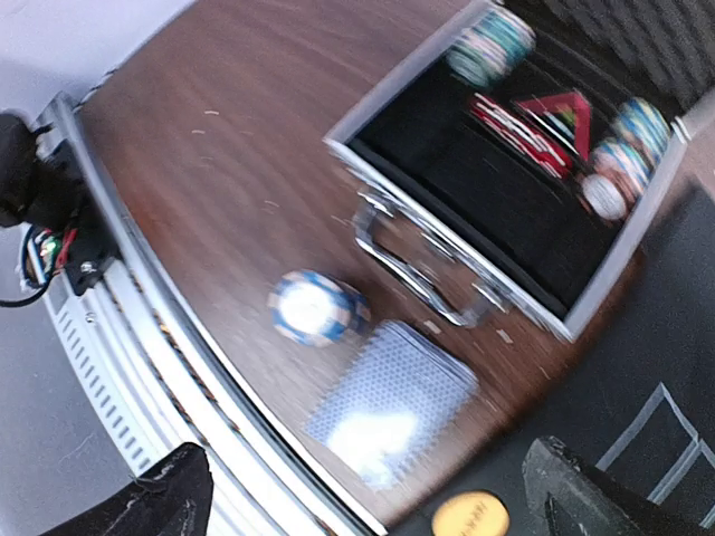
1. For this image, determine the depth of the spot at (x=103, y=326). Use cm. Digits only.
28.4
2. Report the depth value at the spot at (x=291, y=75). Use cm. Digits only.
31.3
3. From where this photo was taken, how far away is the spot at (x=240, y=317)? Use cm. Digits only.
27.2
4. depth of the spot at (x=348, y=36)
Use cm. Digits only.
31.5
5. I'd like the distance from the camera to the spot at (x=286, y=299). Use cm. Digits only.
21.2
